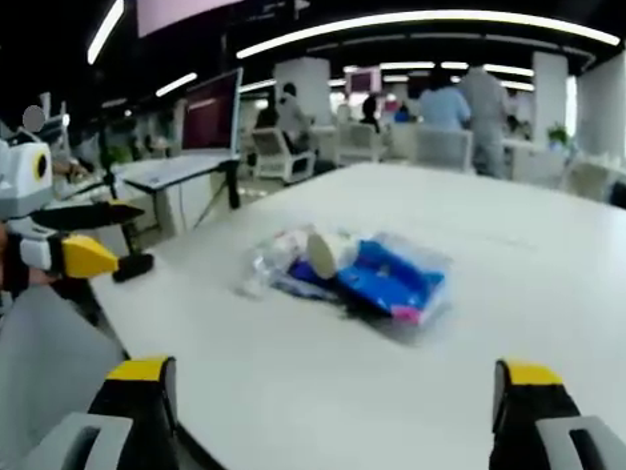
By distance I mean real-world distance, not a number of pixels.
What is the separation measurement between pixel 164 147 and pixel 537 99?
699.2 cm

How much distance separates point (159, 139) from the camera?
184.09 inches

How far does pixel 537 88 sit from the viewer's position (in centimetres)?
331.3

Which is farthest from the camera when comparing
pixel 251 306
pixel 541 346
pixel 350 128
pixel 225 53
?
pixel 350 128

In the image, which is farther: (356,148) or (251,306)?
(356,148)

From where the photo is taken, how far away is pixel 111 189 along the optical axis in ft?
4.277

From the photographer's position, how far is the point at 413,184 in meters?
0.900

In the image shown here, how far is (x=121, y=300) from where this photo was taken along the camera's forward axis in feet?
1.312

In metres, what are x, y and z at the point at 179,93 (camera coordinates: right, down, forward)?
(-2.703, -2.802, 4.681)

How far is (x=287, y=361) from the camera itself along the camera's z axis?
11.24 inches

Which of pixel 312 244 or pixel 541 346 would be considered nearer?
pixel 541 346

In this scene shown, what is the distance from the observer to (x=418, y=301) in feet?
0.990

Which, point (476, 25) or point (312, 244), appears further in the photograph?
point (476, 25)

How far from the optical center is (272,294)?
0.402 metres

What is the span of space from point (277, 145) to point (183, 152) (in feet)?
5.987

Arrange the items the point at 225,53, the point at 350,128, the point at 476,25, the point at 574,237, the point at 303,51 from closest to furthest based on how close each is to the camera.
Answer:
the point at 574,237
the point at 225,53
the point at 350,128
the point at 476,25
the point at 303,51

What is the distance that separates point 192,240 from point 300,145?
8.309 feet

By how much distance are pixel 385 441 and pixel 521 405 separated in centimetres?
17.9

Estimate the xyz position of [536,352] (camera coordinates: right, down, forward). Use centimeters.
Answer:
(25.8, 13.8, 23.3)

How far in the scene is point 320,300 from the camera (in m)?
0.382

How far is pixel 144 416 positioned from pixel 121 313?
40.4 centimetres

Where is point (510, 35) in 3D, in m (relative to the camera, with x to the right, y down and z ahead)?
(3.374, -3.560, 3.083)

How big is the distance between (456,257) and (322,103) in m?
5.298
